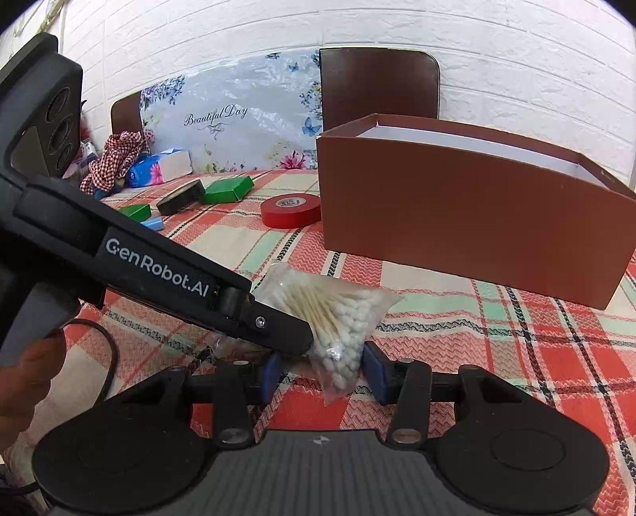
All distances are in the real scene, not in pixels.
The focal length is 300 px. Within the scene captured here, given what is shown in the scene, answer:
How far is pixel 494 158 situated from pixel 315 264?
164 mm

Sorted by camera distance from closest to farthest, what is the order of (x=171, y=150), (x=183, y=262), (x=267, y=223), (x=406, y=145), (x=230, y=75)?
1. (x=183, y=262)
2. (x=406, y=145)
3. (x=267, y=223)
4. (x=230, y=75)
5. (x=171, y=150)

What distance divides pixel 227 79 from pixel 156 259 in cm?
58.6

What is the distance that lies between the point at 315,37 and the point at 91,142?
30.47 inches

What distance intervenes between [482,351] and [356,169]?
15.4cm

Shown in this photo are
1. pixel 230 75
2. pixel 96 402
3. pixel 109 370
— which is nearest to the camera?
pixel 96 402

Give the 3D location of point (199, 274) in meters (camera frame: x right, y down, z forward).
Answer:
(-0.038, -0.001, 0.085)

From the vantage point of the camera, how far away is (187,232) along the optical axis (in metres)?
0.313

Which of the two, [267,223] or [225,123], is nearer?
[267,223]

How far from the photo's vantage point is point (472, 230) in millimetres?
198

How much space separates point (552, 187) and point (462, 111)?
1.219 feet

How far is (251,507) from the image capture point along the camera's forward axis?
3.6 cm

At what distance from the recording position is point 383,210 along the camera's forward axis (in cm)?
22.2

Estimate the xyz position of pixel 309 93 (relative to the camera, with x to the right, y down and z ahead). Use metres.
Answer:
(-0.024, -0.337, 0.461)

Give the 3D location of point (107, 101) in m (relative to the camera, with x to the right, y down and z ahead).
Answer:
(-0.643, -0.527, 0.579)

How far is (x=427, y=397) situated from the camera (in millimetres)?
73

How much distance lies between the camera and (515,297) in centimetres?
19.8

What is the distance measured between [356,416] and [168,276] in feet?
0.325

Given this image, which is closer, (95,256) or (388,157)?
(95,256)

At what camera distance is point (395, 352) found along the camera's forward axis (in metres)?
0.157

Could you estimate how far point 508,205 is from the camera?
0.173 metres

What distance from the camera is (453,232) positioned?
20.6 cm

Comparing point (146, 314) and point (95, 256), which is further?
point (146, 314)
